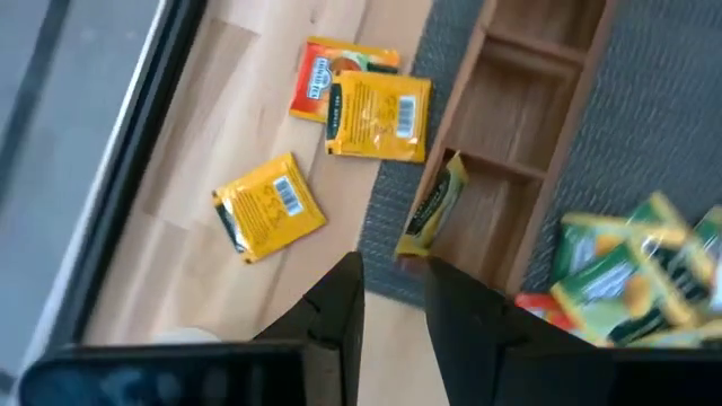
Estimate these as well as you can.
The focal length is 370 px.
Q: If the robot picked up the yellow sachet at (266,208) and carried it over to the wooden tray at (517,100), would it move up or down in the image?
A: Up.
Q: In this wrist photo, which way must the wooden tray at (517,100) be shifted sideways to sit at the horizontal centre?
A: Left.
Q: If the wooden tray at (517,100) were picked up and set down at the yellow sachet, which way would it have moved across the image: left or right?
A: Left.
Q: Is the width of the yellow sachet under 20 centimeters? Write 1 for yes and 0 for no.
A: 1
